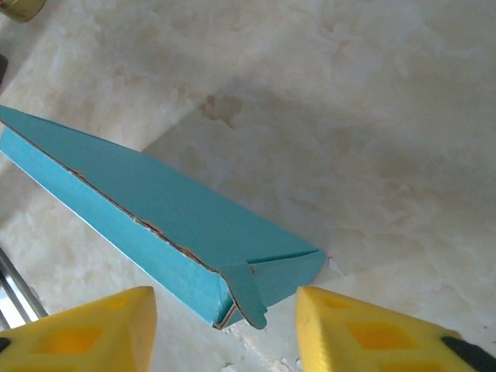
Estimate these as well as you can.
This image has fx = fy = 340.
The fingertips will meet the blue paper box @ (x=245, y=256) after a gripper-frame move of 0.009 m right, 0.024 m down and 0.049 m forward.
